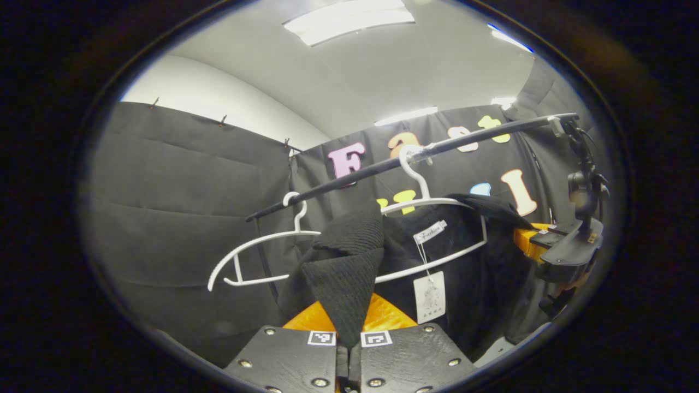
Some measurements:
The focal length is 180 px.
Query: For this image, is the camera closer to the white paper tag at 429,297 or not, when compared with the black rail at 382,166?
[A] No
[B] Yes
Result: [B] Yes
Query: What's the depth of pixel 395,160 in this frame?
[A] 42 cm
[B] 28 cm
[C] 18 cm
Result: [B] 28 cm
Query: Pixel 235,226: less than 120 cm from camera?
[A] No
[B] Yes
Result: [B] Yes
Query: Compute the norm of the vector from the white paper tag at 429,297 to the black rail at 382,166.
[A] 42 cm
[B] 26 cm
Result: [B] 26 cm
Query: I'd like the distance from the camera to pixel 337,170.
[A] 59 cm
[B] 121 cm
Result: [B] 121 cm
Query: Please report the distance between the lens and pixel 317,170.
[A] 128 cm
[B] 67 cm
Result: [A] 128 cm
